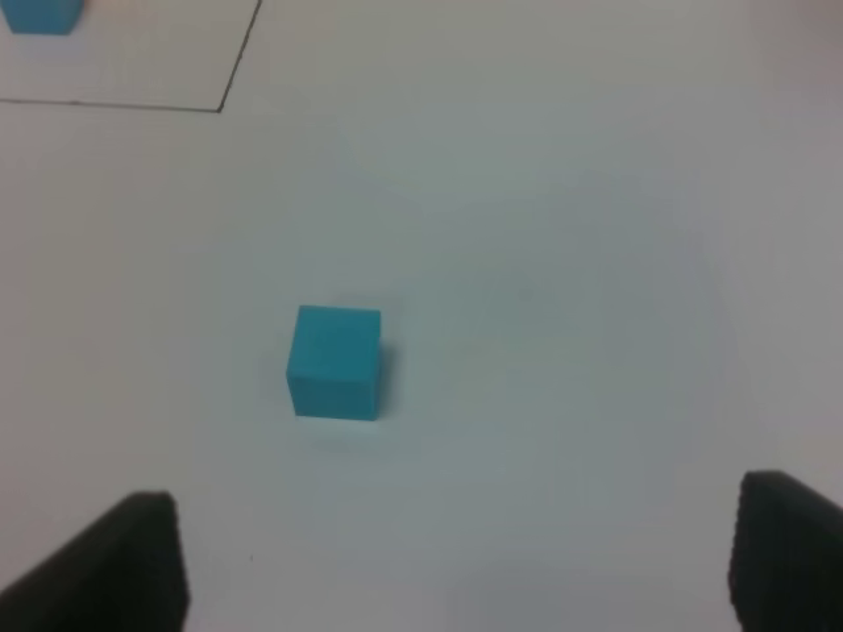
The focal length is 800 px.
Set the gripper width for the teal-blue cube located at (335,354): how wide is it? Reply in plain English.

My estimate is 4.2 centimetres.

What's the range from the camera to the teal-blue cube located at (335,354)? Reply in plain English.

About 37.6 centimetres from the camera.

